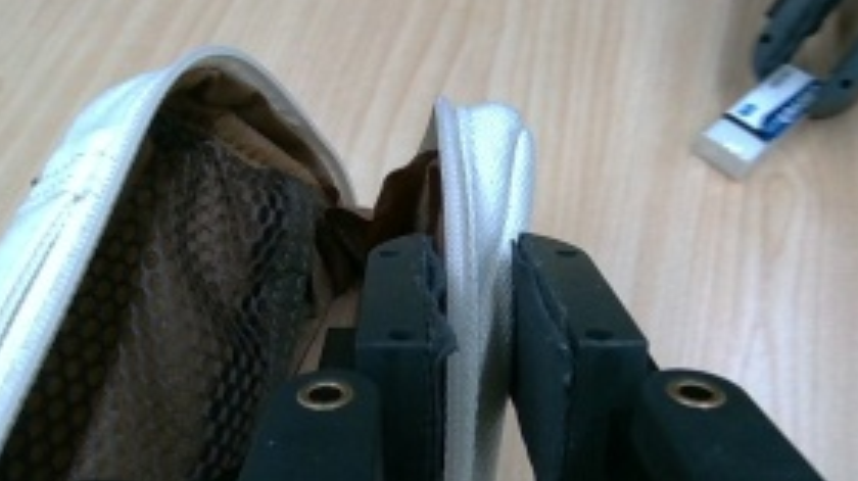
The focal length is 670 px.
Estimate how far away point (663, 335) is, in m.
0.197
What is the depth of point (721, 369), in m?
0.191
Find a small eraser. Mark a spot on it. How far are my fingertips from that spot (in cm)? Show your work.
Where the fingertips would meet: pixel (458, 281), depth ~ 10.8 cm
Small eraser: pixel (761, 117), depth ~ 21.3 cm
Ahead = object depth - fingertip depth = 21.3 - 10.8 = 10.5 cm
Right of the fingertips ~ 10.2 cm
Down from the fingertips ~ -5.7 cm
Distance = sqrt(ahead**2 + right**2 + down**2) = sqrt(10.5**2 + 10.2**2 + (-5.7)**2) = 15.7 cm
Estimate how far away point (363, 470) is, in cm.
6.4
